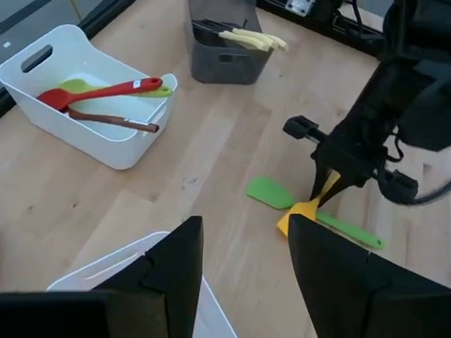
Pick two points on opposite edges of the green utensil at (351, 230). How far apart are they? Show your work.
Actual span ≈ 10.3 cm
Opposite edges: (316, 213), (384, 247)
Span in the image = √((384 - 316)² + (247 - 213)²) = 76 px
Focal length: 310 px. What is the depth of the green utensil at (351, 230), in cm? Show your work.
Depth = focal length × actual span / span in the image = 310 × 10.3 / 76 = 42.0 cm
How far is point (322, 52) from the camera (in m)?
0.633
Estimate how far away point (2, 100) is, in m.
0.420
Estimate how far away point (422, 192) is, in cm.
48.7
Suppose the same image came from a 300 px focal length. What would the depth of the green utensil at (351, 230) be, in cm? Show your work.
Depth = focal length × actual span / span in the image = 300 × 10.3 / 76 = 40.7 cm
